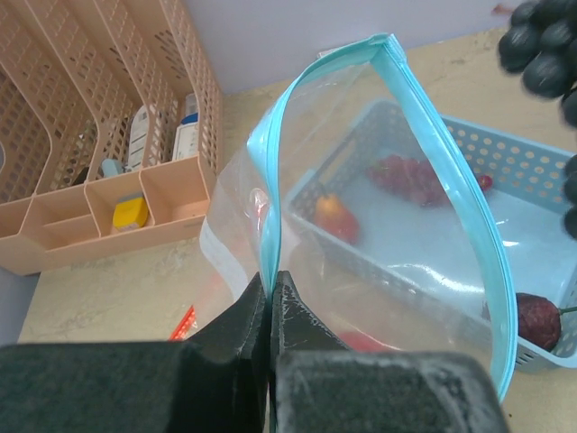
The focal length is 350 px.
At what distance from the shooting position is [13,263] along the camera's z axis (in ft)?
1.62

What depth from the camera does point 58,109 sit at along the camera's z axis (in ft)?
1.87

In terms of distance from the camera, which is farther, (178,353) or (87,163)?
(87,163)

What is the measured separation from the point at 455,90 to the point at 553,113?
0.447ft

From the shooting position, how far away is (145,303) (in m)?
0.45

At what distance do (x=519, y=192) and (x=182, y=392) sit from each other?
478mm

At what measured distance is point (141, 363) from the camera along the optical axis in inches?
1.24

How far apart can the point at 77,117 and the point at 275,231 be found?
2.216ft

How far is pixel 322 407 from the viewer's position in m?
0.03

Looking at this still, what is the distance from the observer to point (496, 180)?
427mm

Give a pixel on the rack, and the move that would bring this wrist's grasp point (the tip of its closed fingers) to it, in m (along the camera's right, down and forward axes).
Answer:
[109,135], offset (-0.286, -0.159, 0.409)

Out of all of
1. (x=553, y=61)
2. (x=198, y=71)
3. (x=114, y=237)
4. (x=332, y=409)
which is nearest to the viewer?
(x=332, y=409)

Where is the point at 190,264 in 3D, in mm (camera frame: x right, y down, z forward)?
(-137, 60, 470)

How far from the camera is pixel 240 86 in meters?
0.67

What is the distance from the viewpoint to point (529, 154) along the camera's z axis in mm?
374

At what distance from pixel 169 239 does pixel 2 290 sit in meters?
0.26

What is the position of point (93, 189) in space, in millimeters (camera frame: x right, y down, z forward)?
(-271, -40, 472)
